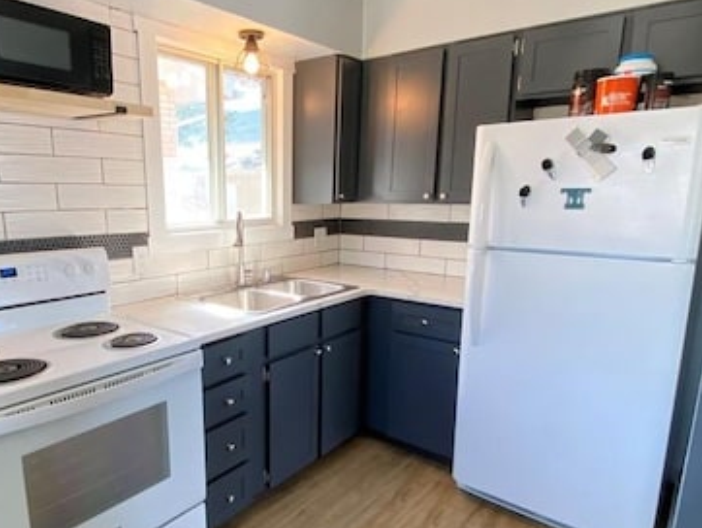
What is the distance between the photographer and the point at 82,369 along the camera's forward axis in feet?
4.50

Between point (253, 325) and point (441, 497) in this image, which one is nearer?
point (253, 325)

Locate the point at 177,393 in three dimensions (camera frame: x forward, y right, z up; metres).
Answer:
(1.67, -0.59, -0.44)

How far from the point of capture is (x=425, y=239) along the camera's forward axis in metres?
3.17

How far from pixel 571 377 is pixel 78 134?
2.16m

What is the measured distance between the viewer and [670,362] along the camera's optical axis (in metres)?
1.97

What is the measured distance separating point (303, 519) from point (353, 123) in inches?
83.9

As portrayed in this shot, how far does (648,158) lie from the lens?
1932 mm

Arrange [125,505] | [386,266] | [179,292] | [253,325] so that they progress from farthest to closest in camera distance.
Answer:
[386,266], [179,292], [253,325], [125,505]

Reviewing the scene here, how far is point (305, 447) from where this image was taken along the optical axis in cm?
245

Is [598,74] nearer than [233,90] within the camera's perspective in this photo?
Yes

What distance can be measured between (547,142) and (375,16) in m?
1.43

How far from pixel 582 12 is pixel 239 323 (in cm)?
200

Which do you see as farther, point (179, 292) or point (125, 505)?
point (179, 292)

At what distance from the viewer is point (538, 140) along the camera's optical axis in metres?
2.13

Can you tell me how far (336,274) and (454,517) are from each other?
1.44 m

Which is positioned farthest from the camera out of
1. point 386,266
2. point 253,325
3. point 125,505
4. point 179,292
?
point 386,266

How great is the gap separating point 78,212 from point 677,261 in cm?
218

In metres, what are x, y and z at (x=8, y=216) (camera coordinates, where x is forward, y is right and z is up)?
(1.75, -1.24, 0.17)

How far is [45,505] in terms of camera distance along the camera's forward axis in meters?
1.33

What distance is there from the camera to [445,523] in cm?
228

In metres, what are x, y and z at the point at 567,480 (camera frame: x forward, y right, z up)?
(2.20, 0.86, -0.89)

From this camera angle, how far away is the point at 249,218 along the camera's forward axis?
2903 mm
